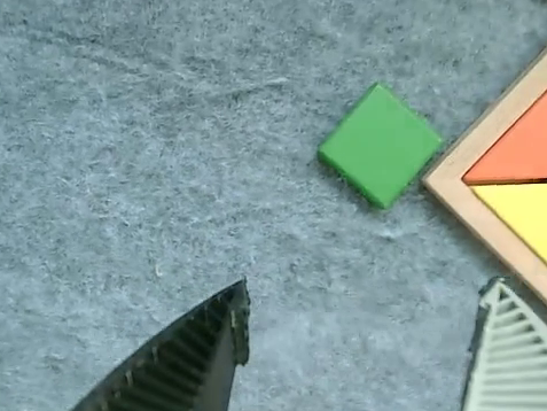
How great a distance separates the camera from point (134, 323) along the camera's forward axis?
0.213 meters

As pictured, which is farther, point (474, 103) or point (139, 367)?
point (474, 103)

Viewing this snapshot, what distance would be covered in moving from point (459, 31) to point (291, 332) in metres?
0.137

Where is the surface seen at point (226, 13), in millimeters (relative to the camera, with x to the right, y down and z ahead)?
(-18, -75, 206)

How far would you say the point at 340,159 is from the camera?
199mm

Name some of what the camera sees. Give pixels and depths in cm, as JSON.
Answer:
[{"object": "green square", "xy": [380, 144], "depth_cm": 19.9}, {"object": "grey tabletop", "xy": [83, 117], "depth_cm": 21.0}]

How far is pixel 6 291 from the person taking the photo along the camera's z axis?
21.4 centimetres

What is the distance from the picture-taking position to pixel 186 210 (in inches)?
8.30

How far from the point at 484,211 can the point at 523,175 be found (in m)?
0.020

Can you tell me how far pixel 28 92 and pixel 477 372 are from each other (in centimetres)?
19.4

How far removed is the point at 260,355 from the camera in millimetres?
214

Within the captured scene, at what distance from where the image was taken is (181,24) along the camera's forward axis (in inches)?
8.12

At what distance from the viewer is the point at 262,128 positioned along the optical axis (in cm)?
20.8

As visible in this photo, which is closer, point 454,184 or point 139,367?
point 139,367

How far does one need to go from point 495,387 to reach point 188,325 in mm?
60

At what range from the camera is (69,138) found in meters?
0.211

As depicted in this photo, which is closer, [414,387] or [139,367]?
[139,367]

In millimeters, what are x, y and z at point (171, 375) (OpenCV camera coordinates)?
(-19, 32, 96)
